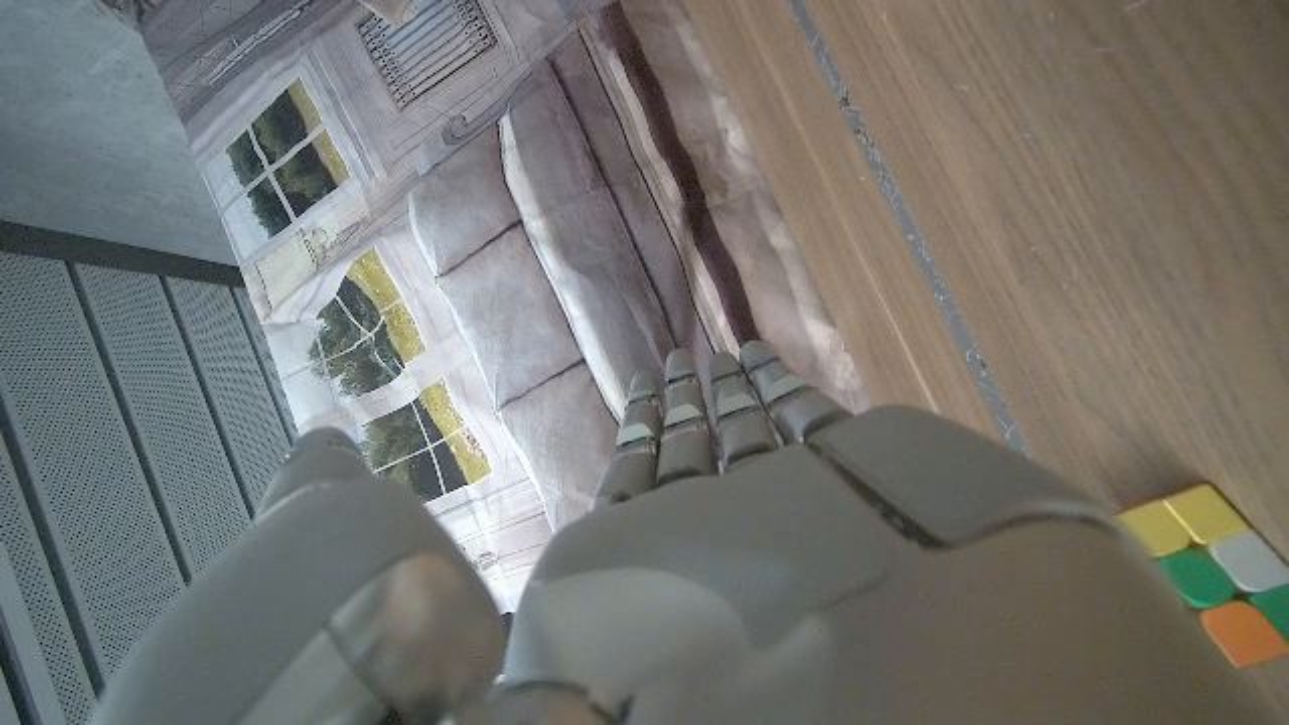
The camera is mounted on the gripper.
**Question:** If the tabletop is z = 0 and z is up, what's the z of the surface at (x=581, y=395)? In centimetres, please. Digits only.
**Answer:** 32.6

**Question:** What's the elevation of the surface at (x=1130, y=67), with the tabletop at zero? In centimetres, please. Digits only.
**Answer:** 0.0

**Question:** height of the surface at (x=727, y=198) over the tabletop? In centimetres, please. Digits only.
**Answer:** 5.3

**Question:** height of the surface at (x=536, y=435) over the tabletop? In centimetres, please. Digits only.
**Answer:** 40.4

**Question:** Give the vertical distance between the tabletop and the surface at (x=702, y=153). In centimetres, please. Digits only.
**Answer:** 5.9

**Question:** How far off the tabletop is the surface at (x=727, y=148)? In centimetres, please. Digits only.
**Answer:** 2.4

